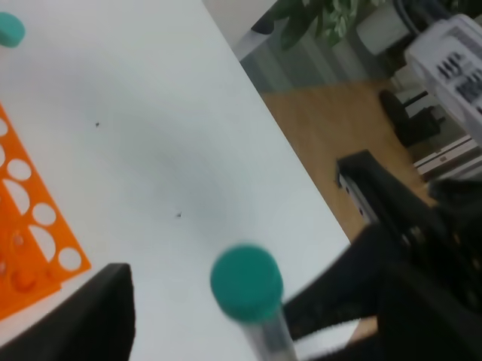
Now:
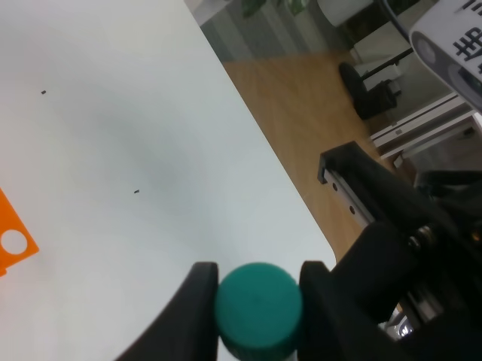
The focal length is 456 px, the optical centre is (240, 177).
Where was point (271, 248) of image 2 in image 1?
[307, 272]
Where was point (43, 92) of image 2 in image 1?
[96, 124]
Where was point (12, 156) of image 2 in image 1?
[69, 182]
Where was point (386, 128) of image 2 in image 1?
[430, 155]
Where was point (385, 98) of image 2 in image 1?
[429, 124]
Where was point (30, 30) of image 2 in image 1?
[86, 70]
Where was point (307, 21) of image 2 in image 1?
[346, 51]
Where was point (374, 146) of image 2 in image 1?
[418, 173]
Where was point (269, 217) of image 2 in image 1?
[305, 241]
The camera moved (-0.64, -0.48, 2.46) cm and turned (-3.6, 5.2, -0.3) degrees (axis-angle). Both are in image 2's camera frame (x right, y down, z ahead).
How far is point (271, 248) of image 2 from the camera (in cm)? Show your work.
Match in image 1: (307, 272)
Lens distortion: small
Corrected for the turn = (307, 272) rotated by (3.6, -5.2, 0.3) degrees = (264, 242)
Parallax in x = 264 - 271 = -7 px, too small to triangulate
Depth ≈ 52.1 cm
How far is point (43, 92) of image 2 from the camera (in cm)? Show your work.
Match in image 1: (96, 124)
Lens distortion: small
Corrected for the turn = (96, 124) rotated by (3.6, -5.2, 0.3) degrees = (48, 91)
Parallax in x = 48 - 43 = 5 px, too small to triangulate
Depth ≈ 38.6 cm
